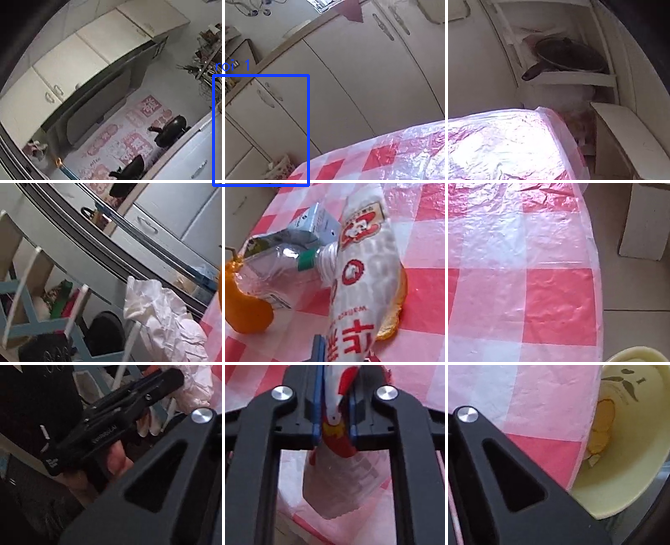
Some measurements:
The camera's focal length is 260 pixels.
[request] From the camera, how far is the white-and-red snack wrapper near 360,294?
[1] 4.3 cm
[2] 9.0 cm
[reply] 2
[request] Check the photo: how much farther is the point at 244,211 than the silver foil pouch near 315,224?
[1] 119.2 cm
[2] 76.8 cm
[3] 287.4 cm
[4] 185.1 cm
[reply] 1
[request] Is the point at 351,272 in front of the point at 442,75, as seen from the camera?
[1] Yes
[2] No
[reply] 1
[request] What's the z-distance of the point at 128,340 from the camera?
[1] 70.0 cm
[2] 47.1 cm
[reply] 2
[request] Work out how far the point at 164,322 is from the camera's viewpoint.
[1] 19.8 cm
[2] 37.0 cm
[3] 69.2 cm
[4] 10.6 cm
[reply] 1
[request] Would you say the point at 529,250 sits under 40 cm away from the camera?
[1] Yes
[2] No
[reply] 1
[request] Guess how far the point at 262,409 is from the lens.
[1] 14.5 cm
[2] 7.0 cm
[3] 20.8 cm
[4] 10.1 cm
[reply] 2
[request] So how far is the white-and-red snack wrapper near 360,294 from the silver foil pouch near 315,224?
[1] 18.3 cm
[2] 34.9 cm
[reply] 1
